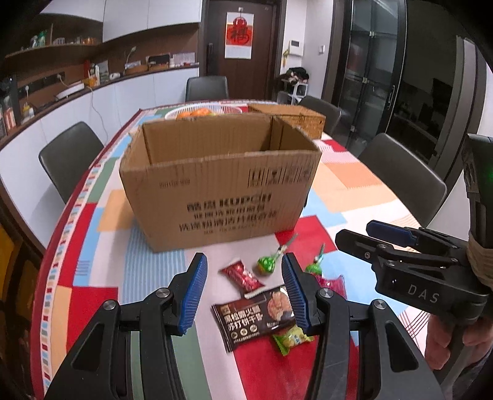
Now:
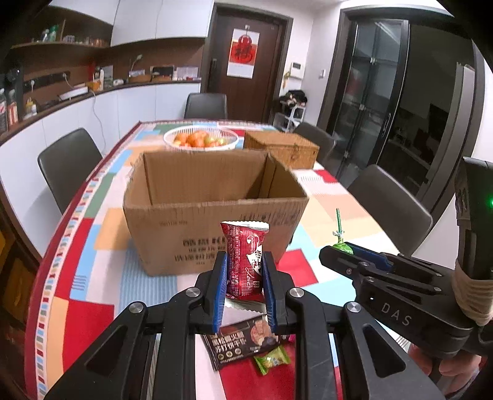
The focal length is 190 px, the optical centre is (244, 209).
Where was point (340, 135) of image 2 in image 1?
[345, 111]
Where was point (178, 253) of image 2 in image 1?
[183, 221]
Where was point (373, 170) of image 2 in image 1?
[383, 138]
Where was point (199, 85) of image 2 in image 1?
[197, 69]
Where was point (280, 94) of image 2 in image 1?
[281, 72]
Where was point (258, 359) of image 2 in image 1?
[278, 337]
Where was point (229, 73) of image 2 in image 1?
[226, 55]
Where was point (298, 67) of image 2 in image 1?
[296, 44]
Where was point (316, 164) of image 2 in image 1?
[323, 134]
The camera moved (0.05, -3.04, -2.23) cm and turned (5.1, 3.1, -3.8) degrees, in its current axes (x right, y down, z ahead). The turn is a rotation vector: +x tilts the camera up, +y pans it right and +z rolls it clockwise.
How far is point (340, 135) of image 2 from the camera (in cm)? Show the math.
In image 1: (345, 111)
Lens distortion: too large to triangulate
Depth ≈ 166.3 cm
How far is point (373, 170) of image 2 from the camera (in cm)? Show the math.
In image 1: (383, 138)
Lens distortion: too large to triangulate
Depth ≈ 60.6 cm
